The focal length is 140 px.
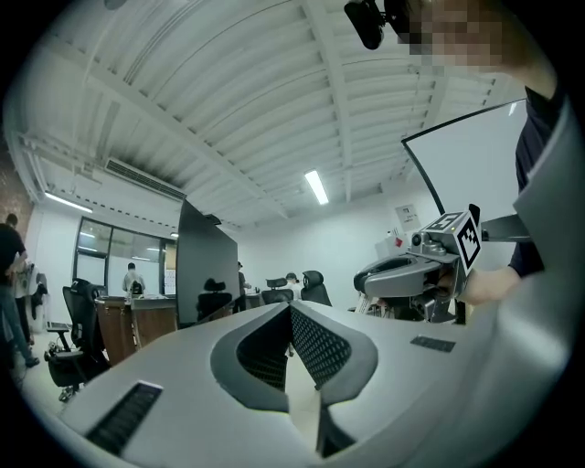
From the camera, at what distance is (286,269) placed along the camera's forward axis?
360.3cm

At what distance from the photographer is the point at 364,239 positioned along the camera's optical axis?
2987 mm

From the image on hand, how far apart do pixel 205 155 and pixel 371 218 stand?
3.486m

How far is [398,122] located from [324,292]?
2588 mm

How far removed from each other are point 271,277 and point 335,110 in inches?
150.63

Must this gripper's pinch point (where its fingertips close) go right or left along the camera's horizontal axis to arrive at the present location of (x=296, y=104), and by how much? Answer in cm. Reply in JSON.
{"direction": "right", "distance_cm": 8.7}

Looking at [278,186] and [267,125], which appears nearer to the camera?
[267,125]

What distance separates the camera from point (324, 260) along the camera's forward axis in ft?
10.690

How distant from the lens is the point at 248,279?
399.8 cm

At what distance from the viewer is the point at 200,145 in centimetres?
138.7

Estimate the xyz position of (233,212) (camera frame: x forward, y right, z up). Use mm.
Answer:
(3515, -1458, 491)

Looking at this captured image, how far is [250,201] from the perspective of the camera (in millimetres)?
3141

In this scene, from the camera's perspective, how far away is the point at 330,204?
351.2 cm

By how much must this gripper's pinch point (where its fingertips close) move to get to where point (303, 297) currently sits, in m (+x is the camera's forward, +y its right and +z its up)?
(0.936, 0.111, -0.487)

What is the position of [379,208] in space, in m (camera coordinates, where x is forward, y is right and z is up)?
(2.970, 2.225, 0.537)

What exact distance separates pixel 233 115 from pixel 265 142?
561 mm

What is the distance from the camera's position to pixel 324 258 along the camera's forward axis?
10.769 ft

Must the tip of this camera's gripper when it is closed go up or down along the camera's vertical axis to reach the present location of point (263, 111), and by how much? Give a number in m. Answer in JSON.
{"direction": "up", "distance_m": 1.413}

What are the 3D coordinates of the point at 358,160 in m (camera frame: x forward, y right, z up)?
(2.207, 1.294, 1.297)

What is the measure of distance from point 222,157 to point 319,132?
55.70 inches

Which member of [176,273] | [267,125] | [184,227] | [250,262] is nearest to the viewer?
[176,273]

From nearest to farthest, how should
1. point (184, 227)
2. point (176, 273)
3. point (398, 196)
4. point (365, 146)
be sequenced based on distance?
point (176, 273) → point (184, 227) → point (365, 146) → point (398, 196)

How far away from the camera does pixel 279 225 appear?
13.089 ft

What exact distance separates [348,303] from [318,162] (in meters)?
3.082

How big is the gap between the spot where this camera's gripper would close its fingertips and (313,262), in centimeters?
339.6

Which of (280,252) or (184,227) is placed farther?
(280,252)
